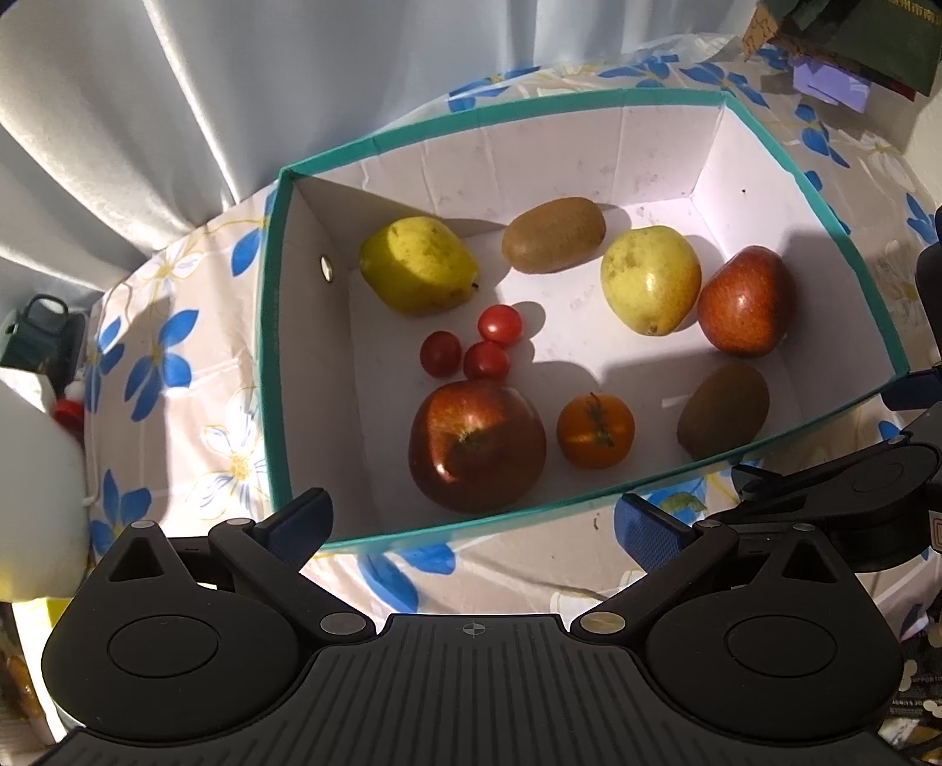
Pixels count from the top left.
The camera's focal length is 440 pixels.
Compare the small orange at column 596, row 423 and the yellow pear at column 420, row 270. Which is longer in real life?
The yellow pear.
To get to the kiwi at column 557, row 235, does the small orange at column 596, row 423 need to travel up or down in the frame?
Up.
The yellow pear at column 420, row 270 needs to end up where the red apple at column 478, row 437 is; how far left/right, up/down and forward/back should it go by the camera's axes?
Right 33 mm, then down 90 mm, then back 48 mm.
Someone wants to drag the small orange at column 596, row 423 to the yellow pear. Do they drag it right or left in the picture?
Left.
